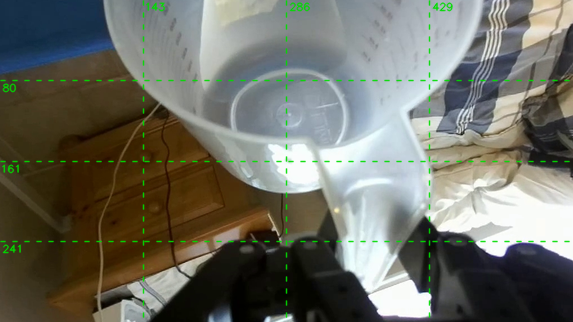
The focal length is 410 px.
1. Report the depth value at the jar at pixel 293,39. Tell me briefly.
That's 0.243 meters.
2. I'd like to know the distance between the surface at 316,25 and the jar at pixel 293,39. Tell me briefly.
Estimated: 0.016 meters.
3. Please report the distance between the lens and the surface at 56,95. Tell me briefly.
Estimated at 1.498 meters.
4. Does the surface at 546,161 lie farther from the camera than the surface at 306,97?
yes
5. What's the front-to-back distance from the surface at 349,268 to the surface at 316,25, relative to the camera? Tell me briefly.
0.101 meters farther.
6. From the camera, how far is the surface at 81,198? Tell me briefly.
Depth: 1.469 meters.
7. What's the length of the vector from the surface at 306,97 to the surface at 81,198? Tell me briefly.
Roughly 1.431 meters.
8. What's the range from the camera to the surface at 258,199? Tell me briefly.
Its depth is about 1.347 meters.
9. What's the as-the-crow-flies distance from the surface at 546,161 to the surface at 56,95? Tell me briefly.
My estimate is 1.662 meters.
